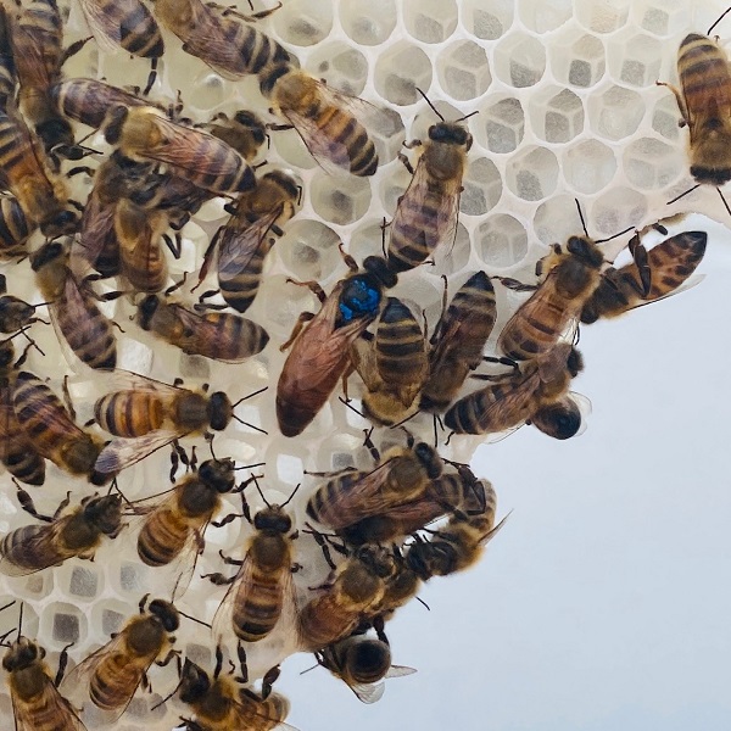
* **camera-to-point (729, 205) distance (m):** 0.157
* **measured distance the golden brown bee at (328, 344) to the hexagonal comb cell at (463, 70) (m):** 0.030
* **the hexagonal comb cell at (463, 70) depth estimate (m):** 0.158
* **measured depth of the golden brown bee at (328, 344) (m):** 0.148
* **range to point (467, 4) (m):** 0.155
